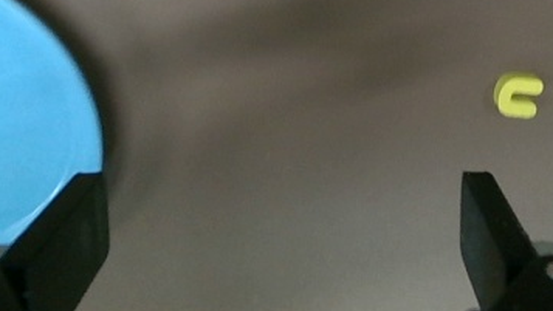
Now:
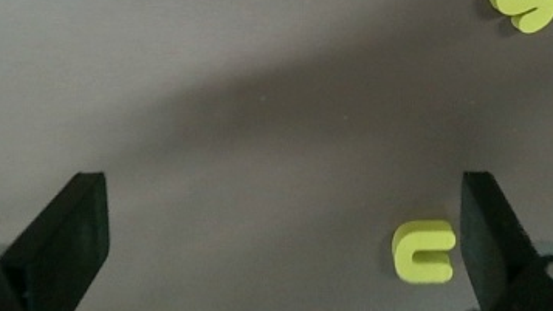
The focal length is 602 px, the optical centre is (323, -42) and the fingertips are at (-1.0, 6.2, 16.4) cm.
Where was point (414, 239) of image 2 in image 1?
[513, 84]
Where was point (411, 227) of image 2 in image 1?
[512, 75]
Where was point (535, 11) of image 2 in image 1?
out of view
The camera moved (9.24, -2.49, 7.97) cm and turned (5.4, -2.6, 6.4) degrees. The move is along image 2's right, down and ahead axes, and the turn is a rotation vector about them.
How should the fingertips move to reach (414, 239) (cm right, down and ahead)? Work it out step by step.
In image 1: (513, 84)
Lens distortion: small
With the camera's turn undone = (513, 84) rotated by (-5.4, 2.6, -6.4) degrees = (565, 122)
Parallax in x = 565 - 414 = 151 px
Pixels from centre = 565 - 323 = 242 px
Depth = (focal length * move right - pixels from centre * move ahead) / parallax = (602 * 9.24 - 242 * 7.97) / 151 = (5562.48 - 1928.74) / 151 = 3633.74 / 151 = 24.1 cm
Right of the camera = (x - centre x) * depth / focal length = (414 - 323) * 24.1 / 602 = 3.6 cm
Down from the camera = (y - centre y) * depth / focal length = (239 - (-42)) * 24.1 / 602 = 11.2 cm
Offset = (right, down, depth) - fingertips = (3.6, 11.2, 24.1) - (-1.0, 6.2, 16.4) = (4.6, 5.0, 7.7) cm
If I closed now, would that point be between the fingertips? no
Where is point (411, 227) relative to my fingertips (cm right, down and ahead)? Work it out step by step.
In image 1: (512, 75)
Lens distortion: small
With the camera's turn undone = (512, 75) rotated by (-5.4, 2.6, -6.4) degrees = (563, 113)
Parallax in x = 563 - 411 = 152 px
Pixels from centre = 563 - 323 = 240 px
Depth = (focal length * move right - pixels from centre * move ahead) / parallax = (602 * 9.24 - 240 * 7.97) / 152 = (5562.48 - 1912.8) / 152 = 3649.68 / 152 = 24.0 cm
Right of the camera = (x - centre x) * depth / focal length = (411 - 323) * 24.0 / 602 = 3.5 cm
Down from the camera = (y - centre y) * depth / focal length = (227 - (-42)) * 24.0 / 602 = 10.7 cm
Offset = (right, down, depth) - fingertips = (3.5, 10.7, 24.0) - (-1.0, 6.2, 16.4) = (4.5, 4.5, 7.6) cm
If I closed now, would that point be between the fingertips? no
